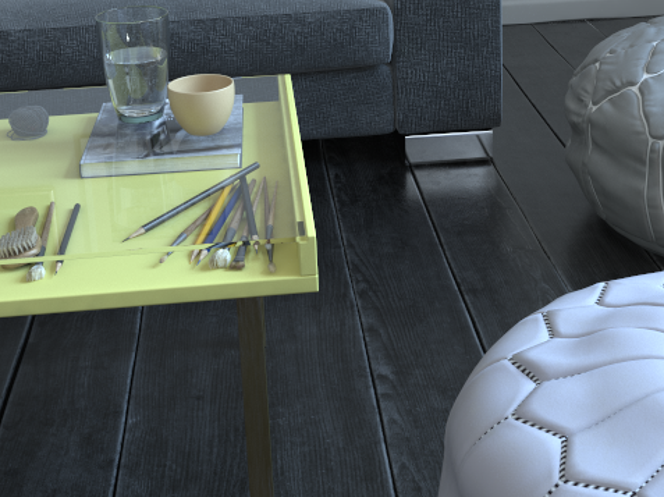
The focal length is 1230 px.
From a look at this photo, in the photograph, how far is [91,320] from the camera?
2.02 metres

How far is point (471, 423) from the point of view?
3.59ft

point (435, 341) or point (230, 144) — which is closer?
point (435, 341)

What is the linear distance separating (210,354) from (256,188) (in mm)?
9302

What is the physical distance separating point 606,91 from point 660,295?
3.05ft

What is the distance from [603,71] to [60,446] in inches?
42.5

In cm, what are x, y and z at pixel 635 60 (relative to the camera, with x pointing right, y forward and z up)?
(52, 206, 32)

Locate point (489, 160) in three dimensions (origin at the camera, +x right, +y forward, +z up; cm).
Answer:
(33, 259, 18)

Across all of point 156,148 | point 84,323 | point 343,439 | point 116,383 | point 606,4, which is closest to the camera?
point 343,439

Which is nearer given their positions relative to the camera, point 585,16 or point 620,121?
point 620,121

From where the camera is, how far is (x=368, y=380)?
182cm

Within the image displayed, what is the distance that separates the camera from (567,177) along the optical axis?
2486mm

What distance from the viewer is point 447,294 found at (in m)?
2.04

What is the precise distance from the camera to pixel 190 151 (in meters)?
11.1

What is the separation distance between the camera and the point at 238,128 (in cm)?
1121

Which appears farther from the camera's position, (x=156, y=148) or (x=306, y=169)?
(x=156, y=148)

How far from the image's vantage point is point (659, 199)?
200 centimetres

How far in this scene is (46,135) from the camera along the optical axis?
10.9 metres

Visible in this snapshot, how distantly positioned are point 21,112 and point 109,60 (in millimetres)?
9502

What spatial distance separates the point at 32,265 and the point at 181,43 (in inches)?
42.6

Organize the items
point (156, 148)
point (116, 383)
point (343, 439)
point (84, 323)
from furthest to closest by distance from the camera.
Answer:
point (156, 148) → point (84, 323) → point (116, 383) → point (343, 439)

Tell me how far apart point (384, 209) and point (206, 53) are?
0.46 meters

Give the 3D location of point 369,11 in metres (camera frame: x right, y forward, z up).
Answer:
(0.07, 2.39, 0.47)
